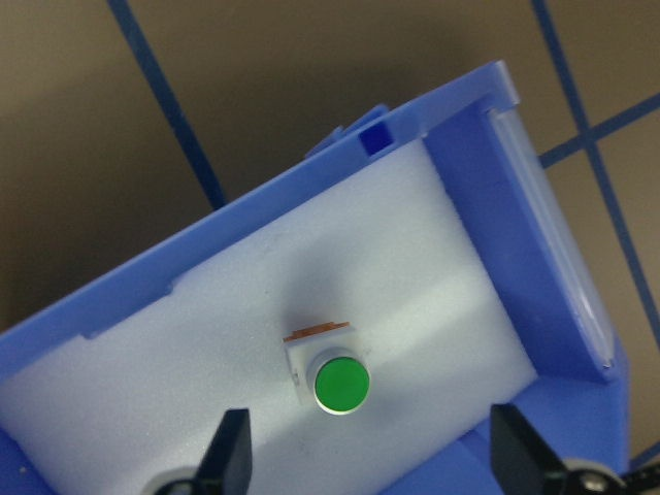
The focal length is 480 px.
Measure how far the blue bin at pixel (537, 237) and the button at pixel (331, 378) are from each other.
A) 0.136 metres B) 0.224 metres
A
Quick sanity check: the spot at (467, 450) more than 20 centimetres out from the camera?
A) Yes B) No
A
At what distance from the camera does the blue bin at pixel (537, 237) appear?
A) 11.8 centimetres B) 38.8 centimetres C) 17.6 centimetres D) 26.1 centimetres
D
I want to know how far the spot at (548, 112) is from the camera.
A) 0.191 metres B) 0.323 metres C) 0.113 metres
B
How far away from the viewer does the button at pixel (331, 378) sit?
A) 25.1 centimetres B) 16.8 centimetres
A
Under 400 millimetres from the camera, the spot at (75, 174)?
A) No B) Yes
B
